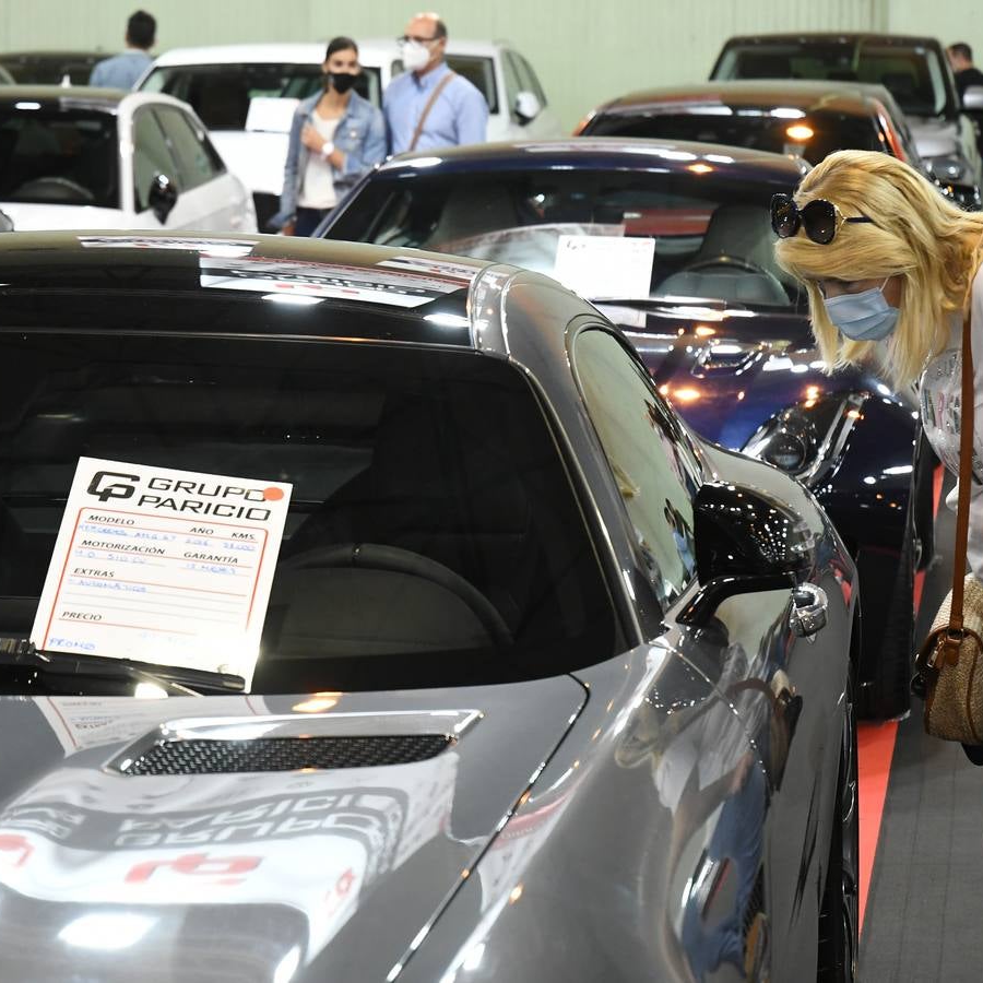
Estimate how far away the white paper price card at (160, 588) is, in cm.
237.3
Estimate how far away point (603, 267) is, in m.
5.844
